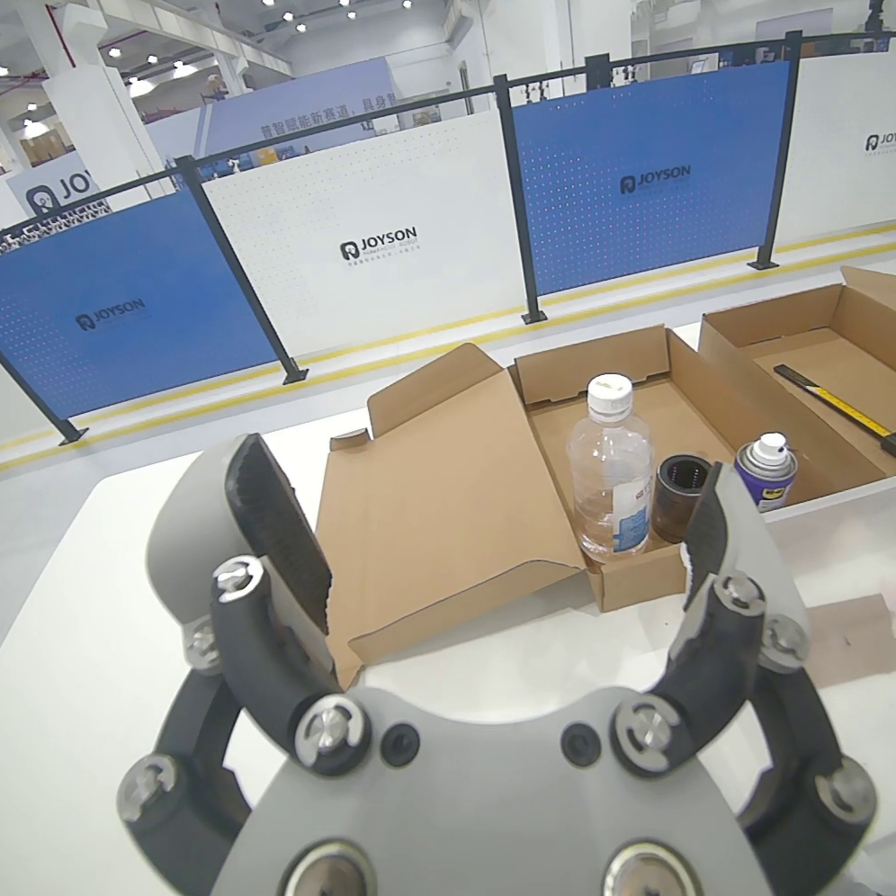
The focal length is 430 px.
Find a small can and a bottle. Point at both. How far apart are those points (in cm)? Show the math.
Small can: at (765, 462), depth ≈ 32.3 cm
Bottle: at (609, 446), depth ≈ 30.9 cm
Gap across the image ≈ 12.4 cm
Depth gap = 32.3 − 30.9 = 1.4 cm
Total distance = √(gap across the image² + depth gap²) = √(12.4² + 1.4²) = 12.5 cm
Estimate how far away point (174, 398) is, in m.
2.569
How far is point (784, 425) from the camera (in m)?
0.454
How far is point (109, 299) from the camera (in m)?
2.129
